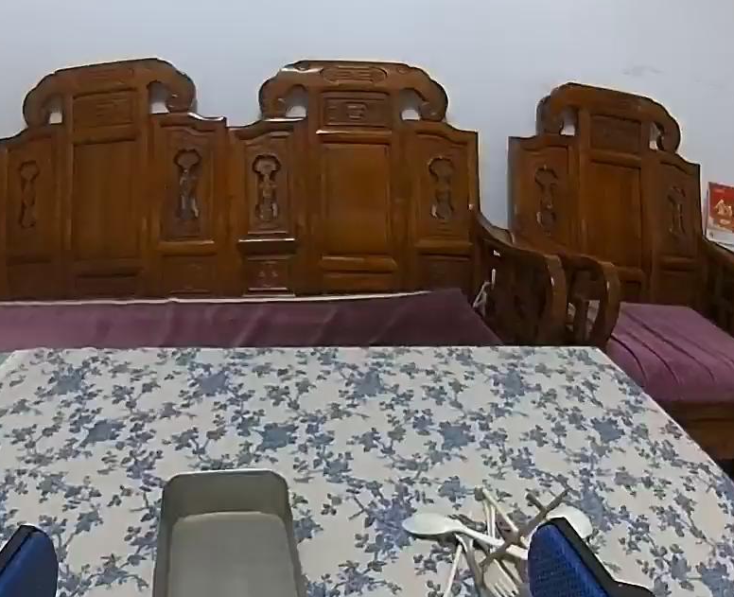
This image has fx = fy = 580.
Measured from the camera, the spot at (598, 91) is 1.63m away.
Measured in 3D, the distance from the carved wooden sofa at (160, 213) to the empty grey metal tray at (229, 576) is 1.25m.
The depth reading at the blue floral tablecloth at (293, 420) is 0.76m.
